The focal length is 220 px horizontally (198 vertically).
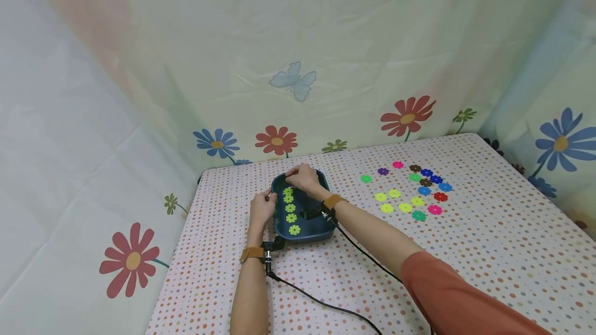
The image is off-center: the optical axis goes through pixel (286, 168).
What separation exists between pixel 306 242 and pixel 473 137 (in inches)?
26.96

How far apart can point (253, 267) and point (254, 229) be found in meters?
0.092

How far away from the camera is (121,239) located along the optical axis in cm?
50.3

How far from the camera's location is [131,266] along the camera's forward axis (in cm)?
51.6

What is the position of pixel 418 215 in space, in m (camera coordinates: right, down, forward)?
(0.349, 0.138, 0.585)

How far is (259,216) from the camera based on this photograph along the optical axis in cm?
55.4

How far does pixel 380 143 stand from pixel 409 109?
0.532ft

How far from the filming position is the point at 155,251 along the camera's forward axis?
0.601m

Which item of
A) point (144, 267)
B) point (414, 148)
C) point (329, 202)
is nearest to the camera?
point (329, 202)

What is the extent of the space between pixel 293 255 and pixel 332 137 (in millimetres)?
450

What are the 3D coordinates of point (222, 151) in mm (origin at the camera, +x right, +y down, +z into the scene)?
(-234, -69, 813)

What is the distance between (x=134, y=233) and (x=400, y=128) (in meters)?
0.842

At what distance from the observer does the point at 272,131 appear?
0.737 m

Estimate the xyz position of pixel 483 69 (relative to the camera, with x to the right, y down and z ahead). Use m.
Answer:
(0.530, -0.296, 0.593)

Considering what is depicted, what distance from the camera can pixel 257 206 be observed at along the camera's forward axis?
1.915 ft

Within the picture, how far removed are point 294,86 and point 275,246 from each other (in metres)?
0.465

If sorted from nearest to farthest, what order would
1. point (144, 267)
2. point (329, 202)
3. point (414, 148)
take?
point (329, 202), point (144, 267), point (414, 148)

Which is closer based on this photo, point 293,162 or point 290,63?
point 290,63

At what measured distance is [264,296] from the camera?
457 millimetres

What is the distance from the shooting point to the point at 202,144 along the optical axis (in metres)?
0.795

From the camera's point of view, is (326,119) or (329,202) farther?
(326,119)

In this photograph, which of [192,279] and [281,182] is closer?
[192,279]

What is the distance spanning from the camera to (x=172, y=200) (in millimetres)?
702
